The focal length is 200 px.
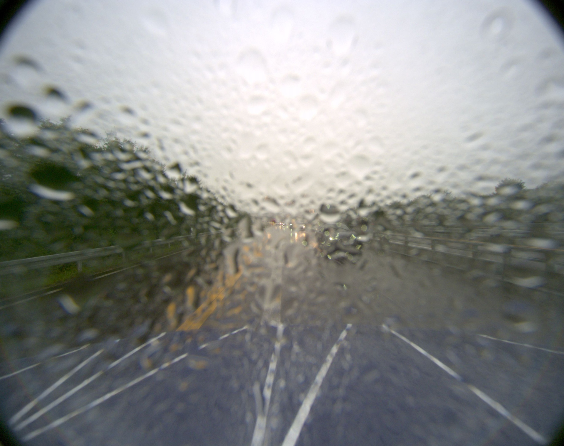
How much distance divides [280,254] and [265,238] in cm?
1067

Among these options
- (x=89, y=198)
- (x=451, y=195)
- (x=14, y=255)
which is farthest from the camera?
(x=451, y=195)

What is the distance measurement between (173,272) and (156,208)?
1235 cm

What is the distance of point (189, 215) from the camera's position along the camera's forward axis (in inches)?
957

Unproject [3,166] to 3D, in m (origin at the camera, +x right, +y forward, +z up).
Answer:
(-10.10, 7.15, 2.10)

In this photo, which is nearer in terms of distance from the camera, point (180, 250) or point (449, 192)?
point (180, 250)

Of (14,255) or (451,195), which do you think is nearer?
(14,255)

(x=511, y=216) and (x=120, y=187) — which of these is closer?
(x=120, y=187)

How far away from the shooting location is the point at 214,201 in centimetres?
3670

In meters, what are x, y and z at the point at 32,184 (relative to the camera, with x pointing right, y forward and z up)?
(-10.93, 8.62, 1.74)

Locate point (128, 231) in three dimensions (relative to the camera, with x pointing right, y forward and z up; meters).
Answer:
(-10.72, 13.76, -0.46)

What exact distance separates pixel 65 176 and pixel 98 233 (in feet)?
10.2

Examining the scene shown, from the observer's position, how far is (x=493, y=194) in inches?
1610

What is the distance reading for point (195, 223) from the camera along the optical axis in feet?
85.1

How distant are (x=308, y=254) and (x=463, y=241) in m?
11.6

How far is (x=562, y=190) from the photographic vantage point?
2744 cm

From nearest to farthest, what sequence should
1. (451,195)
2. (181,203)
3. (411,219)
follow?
(181,203)
(451,195)
(411,219)

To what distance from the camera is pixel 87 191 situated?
35.4 ft

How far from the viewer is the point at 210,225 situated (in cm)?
3490

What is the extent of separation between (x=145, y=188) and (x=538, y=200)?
52456 millimetres

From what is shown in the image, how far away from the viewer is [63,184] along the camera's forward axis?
1001 cm

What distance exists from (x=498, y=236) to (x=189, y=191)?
2532 cm

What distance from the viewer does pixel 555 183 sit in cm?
2845
